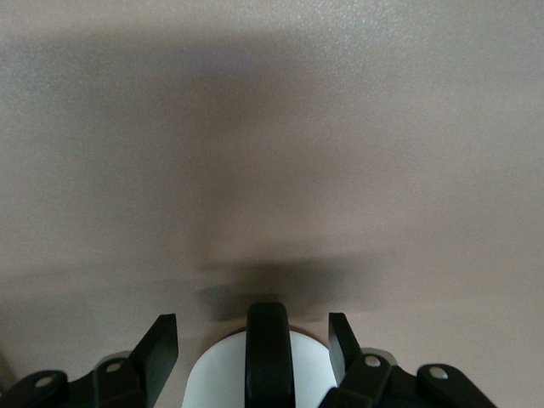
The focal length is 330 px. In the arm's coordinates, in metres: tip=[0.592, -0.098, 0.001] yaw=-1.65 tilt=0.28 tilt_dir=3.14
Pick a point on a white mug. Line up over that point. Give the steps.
White mug: at (213, 374)
Going straight down, the gripper lands at: (253, 310)
Error right in the picture ~ -0.019 m
Error up in the picture ~ -0.014 m
Picture right, in the arm's axes = (cos(yaw), sin(yaw)) = (cos(-1.65), sin(-1.65)) = (-0.079, -0.997)
Picture up, in the arm's axes = (-sin(yaw), cos(yaw)) = (0.997, -0.079)
Move = error right * picture right + error up * picture up = -0.019 * (-0.079, -0.997) + (-0.014) * (0.997, -0.079) = (-0.012, 0.020) m
Goal = tip + move = (0.592, -0.098) + (-0.012, 0.020) = (0.580, -0.078) m
Distance to move = sqrt((-0.012)**2 + 0.020**2) = 0.023 m
Lined up already (within 0.02 m)? 0.023 >= 0.02, so no
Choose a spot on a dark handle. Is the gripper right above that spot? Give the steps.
Dark handle: at (270, 357)
Going straight down, the gripper lands at: (253, 310)
Error right in the picture ~ 0.008 m
Error up in the picture ~ 0.022 m, after correcting for the viewing angle (in raw pixels, the point is below the landing spot)
Picture right, in the arm's axes = (cos(yaw), sin(yaw)) = (cos(-1.65), sin(-1.65)) = (-0.079, -0.997)
Picture up, in the arm's axes = (-sin(yaw), cos(yaw)) = (0.997, -0.079)
Move = error right * picture right + error up * picture up = 0.008 * (-0.079, -0.997) + 0.022 * (0.997, -0.079) = (0.021, -0.010) m
Goal = tip + move = (0.592, -0.098) + (0.021, -0.010) = (0.613, -0.108) m
Distance to move = sqrt(0.021**2 + (-0.010)**2) = 0.023 m
Lined up (within 0.02 m)? 0.023 >= 0.02, so no
